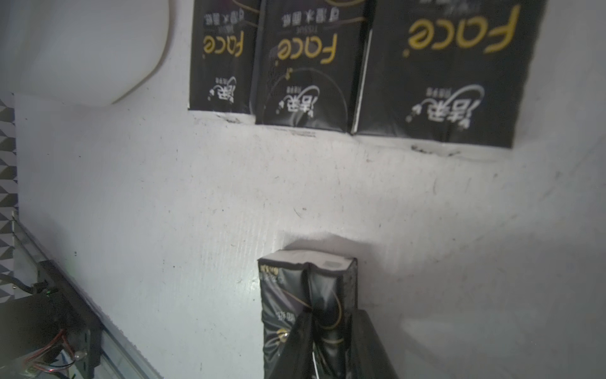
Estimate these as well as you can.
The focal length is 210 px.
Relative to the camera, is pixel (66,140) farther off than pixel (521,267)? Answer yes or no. Yes.
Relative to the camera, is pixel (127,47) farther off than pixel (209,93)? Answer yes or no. Yes.
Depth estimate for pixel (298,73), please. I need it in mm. 82
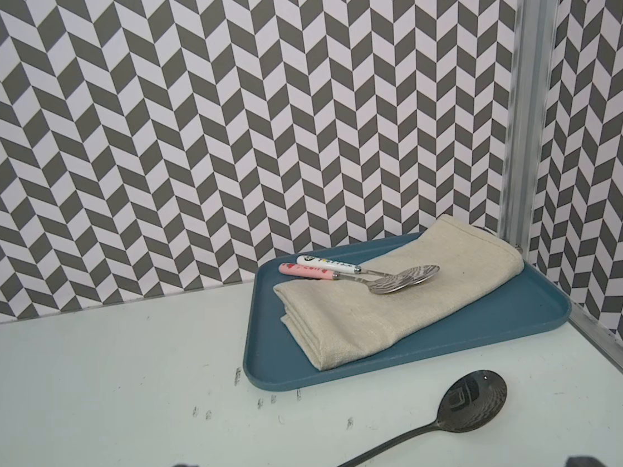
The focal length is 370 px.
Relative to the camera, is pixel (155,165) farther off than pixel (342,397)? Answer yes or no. Yes.
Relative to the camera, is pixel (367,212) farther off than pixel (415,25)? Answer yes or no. Yes.
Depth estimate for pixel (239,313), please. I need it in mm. 421
